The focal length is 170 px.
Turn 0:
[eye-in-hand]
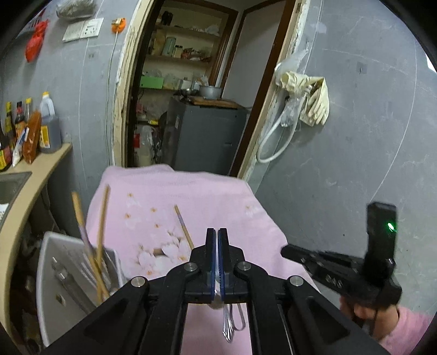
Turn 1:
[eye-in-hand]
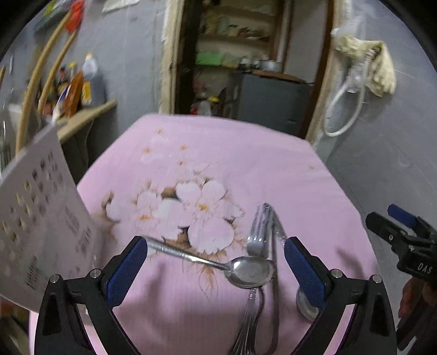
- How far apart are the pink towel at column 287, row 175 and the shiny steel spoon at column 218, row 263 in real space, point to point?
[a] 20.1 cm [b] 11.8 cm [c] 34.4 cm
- [a] 20.1 cm
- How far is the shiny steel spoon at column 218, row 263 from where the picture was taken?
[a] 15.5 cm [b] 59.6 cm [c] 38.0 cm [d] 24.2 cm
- [a] 15.5 cm
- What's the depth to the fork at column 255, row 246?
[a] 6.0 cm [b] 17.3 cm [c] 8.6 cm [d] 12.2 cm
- [b] 17.3 cm
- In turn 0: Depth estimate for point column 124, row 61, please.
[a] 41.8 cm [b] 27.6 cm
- [a] 41.8 cm
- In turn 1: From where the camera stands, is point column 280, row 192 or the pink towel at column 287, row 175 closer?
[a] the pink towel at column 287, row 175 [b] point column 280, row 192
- [b] point column 280, row 192
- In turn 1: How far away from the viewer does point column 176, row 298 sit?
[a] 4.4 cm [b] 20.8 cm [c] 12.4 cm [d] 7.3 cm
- [c] 12.4 cm
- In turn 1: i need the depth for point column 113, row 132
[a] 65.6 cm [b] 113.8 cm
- [a] 65.6 cm
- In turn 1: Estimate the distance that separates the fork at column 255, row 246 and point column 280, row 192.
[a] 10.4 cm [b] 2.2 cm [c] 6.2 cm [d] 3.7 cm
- [a] 10.4 cm
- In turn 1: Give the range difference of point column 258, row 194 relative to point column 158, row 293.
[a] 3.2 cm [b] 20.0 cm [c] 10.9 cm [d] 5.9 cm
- [c] 10.9 cm
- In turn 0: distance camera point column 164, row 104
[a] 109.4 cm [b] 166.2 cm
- [b] 166.2 cm
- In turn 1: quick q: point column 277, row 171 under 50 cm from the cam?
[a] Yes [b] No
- [a] Yes
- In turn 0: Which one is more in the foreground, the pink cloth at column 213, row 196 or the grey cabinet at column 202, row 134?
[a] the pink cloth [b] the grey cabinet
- [a] the pink cloth
